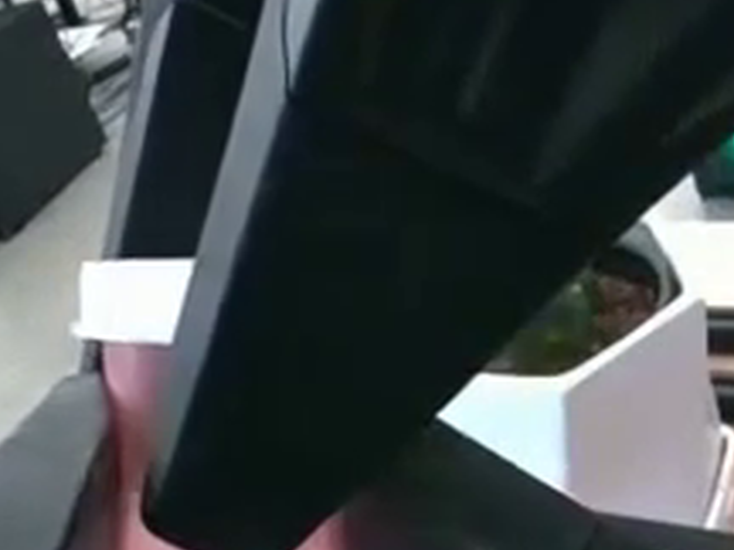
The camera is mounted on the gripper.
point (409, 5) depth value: 6.6 cm
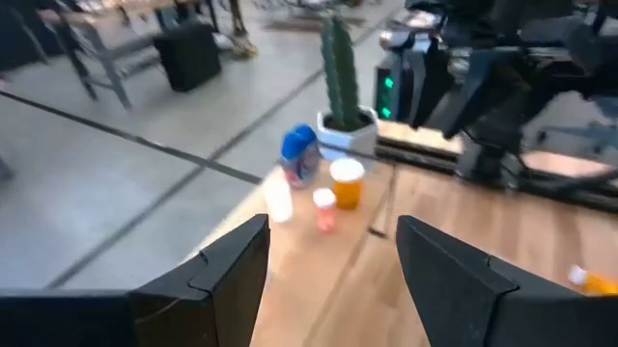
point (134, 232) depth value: 177.5 cm
